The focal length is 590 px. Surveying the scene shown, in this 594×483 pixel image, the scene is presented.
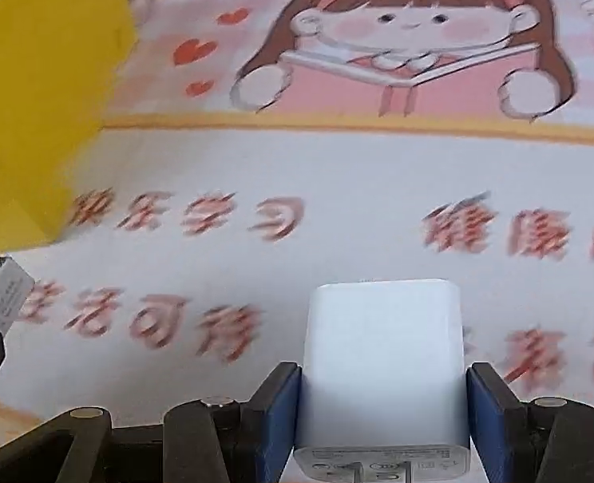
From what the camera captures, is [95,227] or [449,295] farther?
[95,227]

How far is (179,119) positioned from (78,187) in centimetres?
7.3

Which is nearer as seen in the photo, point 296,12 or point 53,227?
point 53,227

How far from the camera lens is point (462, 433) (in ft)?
0.380

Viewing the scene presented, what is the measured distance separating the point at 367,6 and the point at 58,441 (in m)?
0.380

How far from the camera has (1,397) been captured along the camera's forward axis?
25.2 cm

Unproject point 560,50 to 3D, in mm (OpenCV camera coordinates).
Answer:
(159, -118, 327)

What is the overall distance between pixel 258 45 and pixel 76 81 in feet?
0.411

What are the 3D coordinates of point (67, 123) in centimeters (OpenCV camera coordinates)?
(-13.6, -6.8, 32.8)

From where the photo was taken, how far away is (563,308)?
0.725 ft

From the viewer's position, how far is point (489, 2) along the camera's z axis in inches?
14.79

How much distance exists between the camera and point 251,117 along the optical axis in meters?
0.339

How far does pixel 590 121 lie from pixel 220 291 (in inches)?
8.17

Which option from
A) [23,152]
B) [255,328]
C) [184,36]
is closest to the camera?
[255,328]

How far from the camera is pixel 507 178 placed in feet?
0.889

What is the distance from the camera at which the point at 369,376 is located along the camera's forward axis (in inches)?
5.07

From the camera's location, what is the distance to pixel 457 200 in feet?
0.879

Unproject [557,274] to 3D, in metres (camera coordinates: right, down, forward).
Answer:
(0.108, 0.014, 0.231)

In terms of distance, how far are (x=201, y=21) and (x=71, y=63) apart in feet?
0.434

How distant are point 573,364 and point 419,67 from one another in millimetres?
206

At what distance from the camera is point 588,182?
25.9 cm

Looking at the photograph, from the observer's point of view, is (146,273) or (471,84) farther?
(471,84)

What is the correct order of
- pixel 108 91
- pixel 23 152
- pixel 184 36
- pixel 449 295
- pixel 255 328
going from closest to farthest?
pixel 449 295 < pixel 255 328 < pixel 23 152 < pixel 108 91 < pixel 184 36
